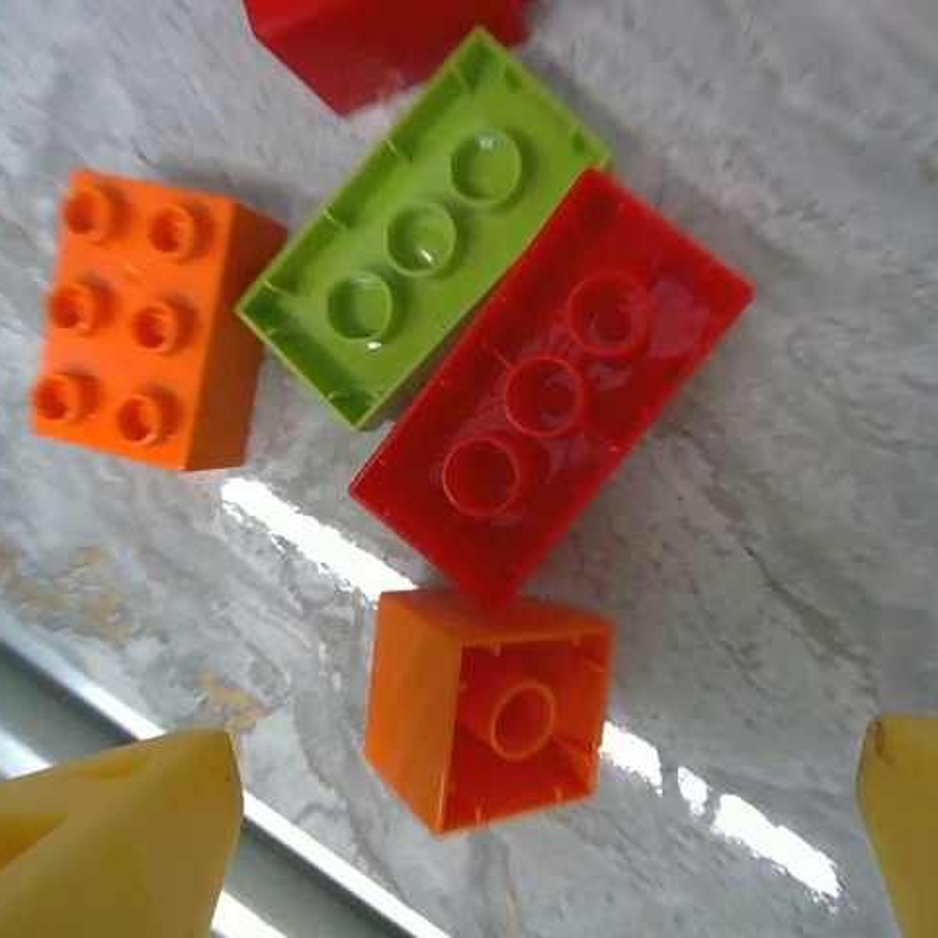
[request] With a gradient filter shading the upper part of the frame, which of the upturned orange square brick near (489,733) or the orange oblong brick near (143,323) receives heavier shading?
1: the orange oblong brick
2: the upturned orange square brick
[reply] 1
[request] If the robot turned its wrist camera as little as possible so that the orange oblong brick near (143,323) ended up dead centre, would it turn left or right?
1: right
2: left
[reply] 2
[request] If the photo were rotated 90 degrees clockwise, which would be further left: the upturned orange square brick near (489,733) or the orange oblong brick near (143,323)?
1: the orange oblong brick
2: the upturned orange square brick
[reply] 2
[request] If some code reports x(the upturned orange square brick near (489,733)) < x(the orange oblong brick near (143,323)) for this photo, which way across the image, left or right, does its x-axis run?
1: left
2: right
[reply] 1
